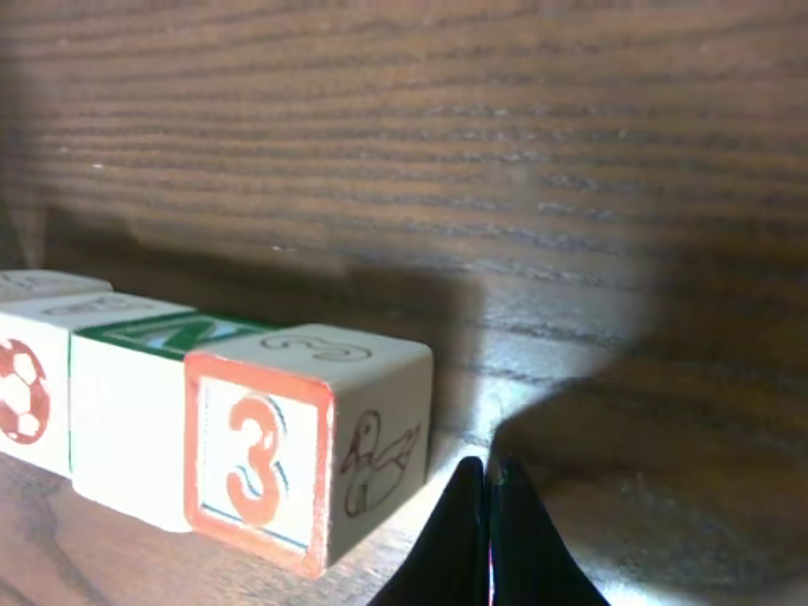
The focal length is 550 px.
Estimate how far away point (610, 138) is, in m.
0.087
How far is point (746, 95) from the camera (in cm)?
7.9
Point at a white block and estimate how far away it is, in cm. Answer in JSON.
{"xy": [307, 394], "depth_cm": 7.5}
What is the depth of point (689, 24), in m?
0.081
